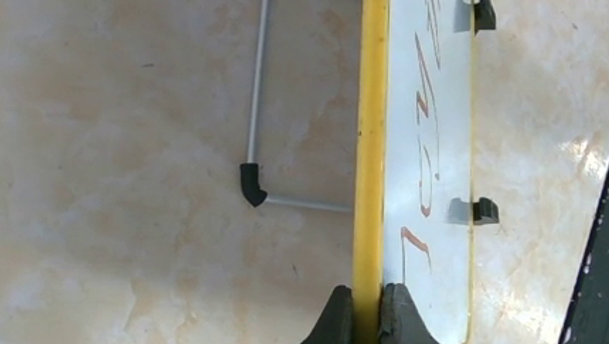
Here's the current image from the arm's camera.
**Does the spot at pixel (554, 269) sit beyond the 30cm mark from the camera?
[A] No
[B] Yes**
[B]

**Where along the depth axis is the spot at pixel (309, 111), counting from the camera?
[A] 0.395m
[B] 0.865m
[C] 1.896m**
[A]

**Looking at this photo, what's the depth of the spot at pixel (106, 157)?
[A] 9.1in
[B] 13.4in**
[B]

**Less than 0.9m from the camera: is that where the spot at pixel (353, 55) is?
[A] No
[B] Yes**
[B]

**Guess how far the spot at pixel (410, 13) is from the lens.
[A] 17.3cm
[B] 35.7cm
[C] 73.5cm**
[A]

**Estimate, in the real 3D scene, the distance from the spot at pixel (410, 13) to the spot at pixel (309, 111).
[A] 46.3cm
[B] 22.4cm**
[B]

